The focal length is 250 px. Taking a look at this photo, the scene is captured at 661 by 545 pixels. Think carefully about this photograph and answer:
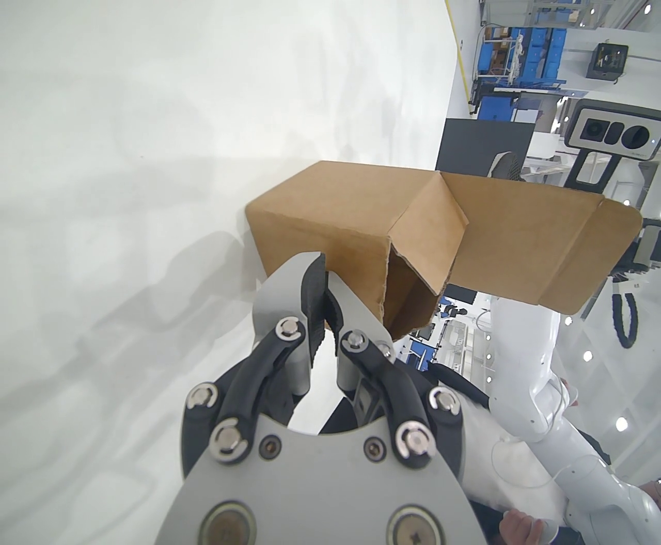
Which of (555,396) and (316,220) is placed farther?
(555,396)

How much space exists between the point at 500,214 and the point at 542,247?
0.03m

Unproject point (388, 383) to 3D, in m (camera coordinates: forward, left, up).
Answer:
(0.069, -0.019, -0.031)

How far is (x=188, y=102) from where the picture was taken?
90mm

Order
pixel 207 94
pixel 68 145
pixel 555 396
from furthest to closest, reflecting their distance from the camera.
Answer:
1. pixel 555 396
2. pixel 207 94
3. pixel 68 145

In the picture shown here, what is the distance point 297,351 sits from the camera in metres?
0.08

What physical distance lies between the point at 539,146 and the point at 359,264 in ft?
27.83

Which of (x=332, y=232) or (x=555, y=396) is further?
(x=555, y=396)

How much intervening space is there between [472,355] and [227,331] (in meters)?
6.21

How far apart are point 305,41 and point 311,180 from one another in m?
0.07

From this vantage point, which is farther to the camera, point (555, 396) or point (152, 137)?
point (555, 396)

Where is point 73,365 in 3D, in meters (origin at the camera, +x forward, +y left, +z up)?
(0.079, 0.086, -0.031)

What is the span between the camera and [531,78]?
16.497 ft

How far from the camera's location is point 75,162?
67 millimetres

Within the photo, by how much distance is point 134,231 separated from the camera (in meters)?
0.09

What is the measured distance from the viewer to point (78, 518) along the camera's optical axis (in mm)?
88

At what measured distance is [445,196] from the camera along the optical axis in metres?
0.13

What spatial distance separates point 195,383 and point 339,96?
206 mm

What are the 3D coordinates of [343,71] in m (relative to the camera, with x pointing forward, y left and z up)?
(0.167, -0.014, 0.143)

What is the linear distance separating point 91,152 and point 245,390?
0.08 meters

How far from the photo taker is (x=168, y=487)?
0.13 m

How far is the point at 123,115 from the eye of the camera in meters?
0.07

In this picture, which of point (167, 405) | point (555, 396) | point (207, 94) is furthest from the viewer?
point (555, 396)
